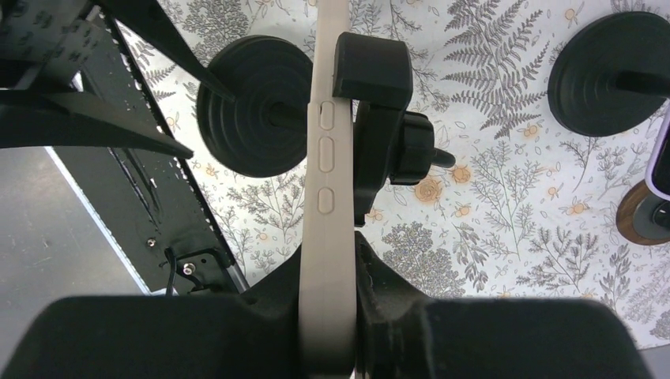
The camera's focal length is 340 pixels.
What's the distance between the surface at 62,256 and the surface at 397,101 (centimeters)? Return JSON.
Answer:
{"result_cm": 48.2}
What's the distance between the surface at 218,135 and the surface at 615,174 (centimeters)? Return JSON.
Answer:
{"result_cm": 40.8}
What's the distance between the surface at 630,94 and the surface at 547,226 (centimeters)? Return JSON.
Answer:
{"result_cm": 15.6}
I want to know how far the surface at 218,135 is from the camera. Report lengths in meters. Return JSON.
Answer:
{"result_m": 0.258}
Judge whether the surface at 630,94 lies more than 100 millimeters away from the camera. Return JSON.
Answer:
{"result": true}
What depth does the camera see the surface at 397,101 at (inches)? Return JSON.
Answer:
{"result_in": 4.3}
